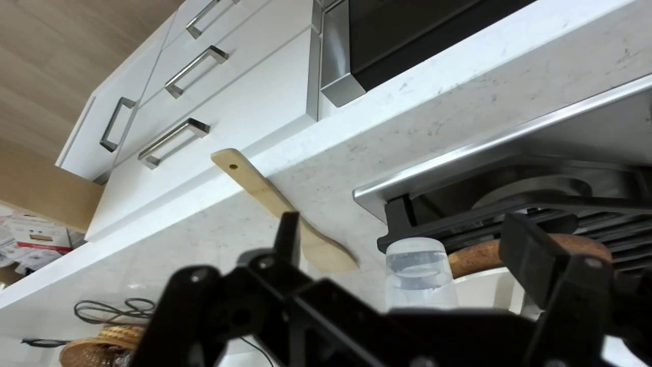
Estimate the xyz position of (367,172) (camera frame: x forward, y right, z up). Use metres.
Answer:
(0.355, 0.037, 0.011)

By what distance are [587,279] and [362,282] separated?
53.0 cm

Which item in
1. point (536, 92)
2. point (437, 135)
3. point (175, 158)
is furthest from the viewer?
point (175, 158)

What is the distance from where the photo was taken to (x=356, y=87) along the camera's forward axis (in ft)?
1.252

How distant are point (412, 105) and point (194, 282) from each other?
225mm

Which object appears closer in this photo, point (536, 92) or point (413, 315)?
point (413, 315)

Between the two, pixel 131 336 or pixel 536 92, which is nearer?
pixel 536 92

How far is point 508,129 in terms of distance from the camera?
303mm

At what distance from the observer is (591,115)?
27.8 centimetres

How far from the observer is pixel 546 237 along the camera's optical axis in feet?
0.434

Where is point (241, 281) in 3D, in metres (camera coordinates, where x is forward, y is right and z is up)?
(0.113, -0.026, -0.029)

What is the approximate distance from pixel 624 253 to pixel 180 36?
1.053m

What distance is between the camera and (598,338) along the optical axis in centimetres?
7.9

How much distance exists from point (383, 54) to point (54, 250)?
0.767 m

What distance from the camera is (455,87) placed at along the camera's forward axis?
26.8cm

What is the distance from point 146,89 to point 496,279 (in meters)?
0.901

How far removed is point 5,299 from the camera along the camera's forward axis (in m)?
0.764

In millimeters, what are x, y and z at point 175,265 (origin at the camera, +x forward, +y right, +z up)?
(560, -229, -121)

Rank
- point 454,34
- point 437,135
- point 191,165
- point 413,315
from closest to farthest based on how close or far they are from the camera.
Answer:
point 413,315
point 437,135
point 454,34
point 191,165

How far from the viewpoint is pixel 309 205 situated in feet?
1.334

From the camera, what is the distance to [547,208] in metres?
0.310

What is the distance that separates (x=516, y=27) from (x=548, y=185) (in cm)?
17.0

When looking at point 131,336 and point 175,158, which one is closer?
point 175,158
